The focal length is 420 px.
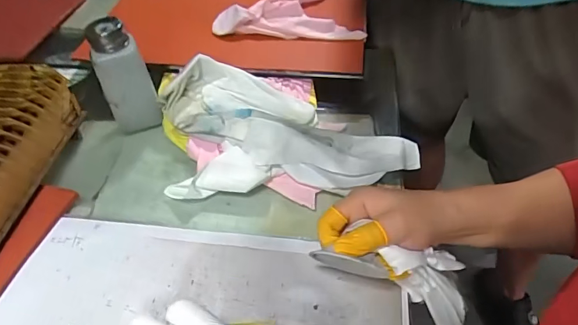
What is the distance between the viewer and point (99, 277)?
0.381 metres

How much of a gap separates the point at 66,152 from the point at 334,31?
0.376 metres

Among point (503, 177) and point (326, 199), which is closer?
point (326, 199)

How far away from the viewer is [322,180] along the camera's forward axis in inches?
17.12

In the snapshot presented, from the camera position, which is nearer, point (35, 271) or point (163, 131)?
point (35, 271)

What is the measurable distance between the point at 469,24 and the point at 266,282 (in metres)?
0.454

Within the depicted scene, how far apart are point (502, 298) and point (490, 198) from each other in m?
0.822

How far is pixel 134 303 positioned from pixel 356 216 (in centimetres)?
20.4

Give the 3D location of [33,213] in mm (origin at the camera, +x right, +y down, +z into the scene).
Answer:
(-260, 52, 428)

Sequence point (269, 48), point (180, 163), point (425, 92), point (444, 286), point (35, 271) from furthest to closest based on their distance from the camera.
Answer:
point (425, 92)
point (269, 48)
point (180, 163)
point (35, 271)
point (444, 286)

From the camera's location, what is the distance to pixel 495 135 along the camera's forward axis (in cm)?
73.8

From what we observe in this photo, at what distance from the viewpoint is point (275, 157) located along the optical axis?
1.430ft

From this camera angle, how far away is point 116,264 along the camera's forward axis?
389mm

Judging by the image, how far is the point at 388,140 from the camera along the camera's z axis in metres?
0.470

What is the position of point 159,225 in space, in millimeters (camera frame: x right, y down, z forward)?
(-128, 62, 418)

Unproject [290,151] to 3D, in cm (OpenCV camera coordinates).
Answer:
(0.1, -1.1, 44.1)

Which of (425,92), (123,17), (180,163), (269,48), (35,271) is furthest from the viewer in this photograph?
(123,17)

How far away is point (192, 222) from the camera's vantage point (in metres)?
0.419

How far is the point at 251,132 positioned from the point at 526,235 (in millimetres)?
279

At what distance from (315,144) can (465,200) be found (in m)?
0.163

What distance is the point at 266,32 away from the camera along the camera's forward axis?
59.6 cm

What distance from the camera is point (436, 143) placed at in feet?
3.015

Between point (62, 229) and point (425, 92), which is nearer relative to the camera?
point (62, 229)
